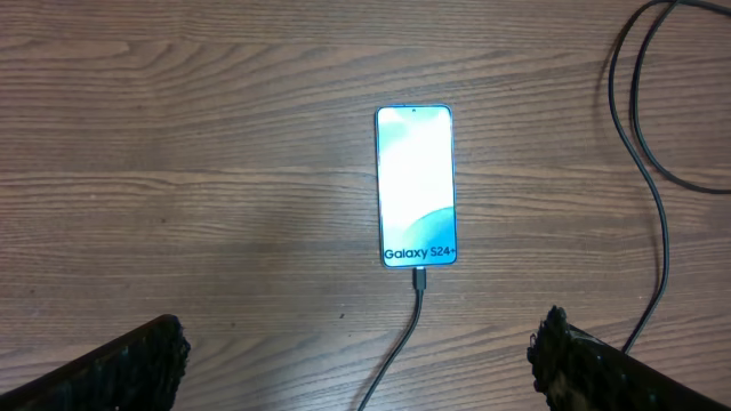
Measured in 3D, the distance from the spot at pixel (219, 280) to the spot at pixel (458, 99) is 11.6 inches.
Of the pair the spot at pixel (94, 355) and the spot at pixel (258, 61), the one farther out is the spot at pixel (258, 61).
The spot at pixel (561, 384) and the spot at pixel (328, 343) sit about 11.9 inches from each other.
